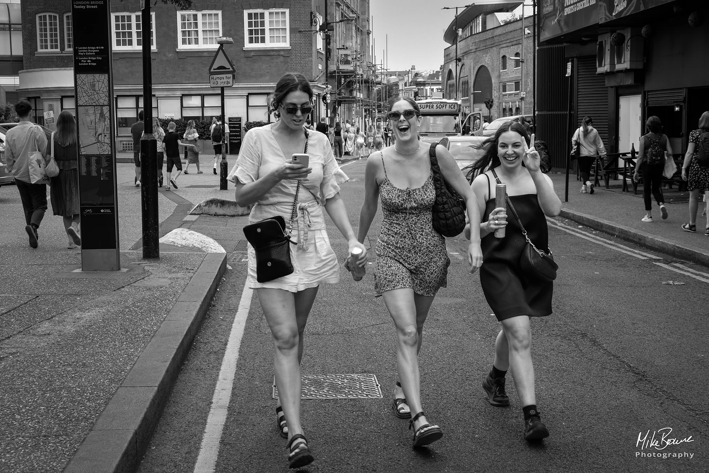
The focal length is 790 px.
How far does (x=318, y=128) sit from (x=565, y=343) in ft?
92.6

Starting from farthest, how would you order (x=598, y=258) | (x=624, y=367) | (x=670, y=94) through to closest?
(x=670, y=94), (x=598, y=258), (x=624, y=367)

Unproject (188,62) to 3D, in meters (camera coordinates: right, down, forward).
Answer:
(-9.27, -9.71, 44.06)

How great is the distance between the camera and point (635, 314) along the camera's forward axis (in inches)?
299

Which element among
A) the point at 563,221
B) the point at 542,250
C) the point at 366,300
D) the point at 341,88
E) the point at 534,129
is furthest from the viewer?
the point at 341,88

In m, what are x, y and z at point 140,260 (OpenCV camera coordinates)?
(-2.59, 0.29, 9.58)

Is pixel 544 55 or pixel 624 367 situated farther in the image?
pixel 544 55

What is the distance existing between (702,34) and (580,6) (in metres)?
4.85

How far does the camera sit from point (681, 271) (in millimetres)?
10039

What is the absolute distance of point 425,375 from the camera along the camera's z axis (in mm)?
5645

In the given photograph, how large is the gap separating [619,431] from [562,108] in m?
24.1

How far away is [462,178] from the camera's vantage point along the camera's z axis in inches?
182

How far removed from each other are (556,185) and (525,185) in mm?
17995

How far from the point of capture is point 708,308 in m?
7.86

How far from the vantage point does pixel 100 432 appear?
3.96m

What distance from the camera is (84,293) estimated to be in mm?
7664

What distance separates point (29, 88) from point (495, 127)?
26427 mm

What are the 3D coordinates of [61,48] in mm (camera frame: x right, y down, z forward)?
(-16705, -10735, 45156)

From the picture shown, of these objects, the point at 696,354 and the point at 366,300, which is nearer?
the point at 696,354

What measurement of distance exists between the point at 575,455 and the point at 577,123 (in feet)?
75.4

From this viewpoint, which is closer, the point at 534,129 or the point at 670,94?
the point at 670,94

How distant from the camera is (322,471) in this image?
3.98 metres

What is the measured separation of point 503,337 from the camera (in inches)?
193
